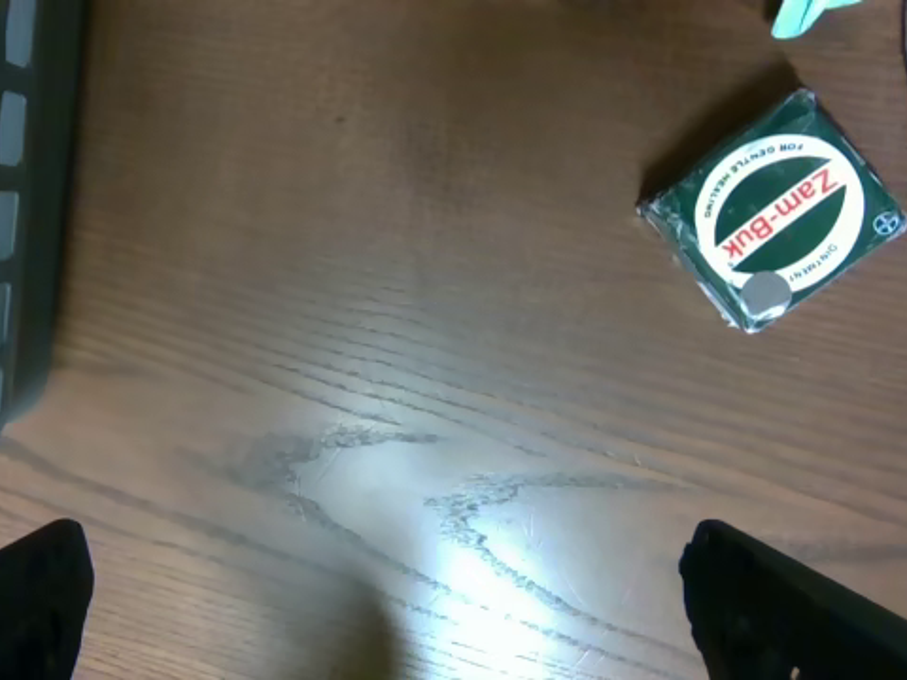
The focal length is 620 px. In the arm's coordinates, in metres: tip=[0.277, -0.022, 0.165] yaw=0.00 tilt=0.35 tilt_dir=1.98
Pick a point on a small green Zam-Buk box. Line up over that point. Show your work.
Small green Zam-Buk box: pixel (781, 210)
Going straight down, the gripper lands at: (436, 362)
Offset right in the picture ≈ 0.122 m
Offset up in the picture ≈ 0.064 m
Picture right, in the arm's axes = (cos(yaw), sin(yaw)) = (cos(0.00), sin(0.00)) = (1.000, 0.000)
Picture up, in the arm's axes = (-sin(yaw), cos(yaw)) = (0.000, 1.000)
Move = offset right × picture right + offset up × picture up = 0.122 × (1.000, 0.000) + 0.064 × (0.000, 1.000) = (0.122, 0.064) m
Goal = tip + move = (0.277, -0.022) + (0.122, 0.064) = (0.399, 0.042) m
Length of the move = √(0.122² + 0.064²) = 0.138 m
Lined up before the move (within 0.02 m)? 0.138 ≥ 0.02, so no
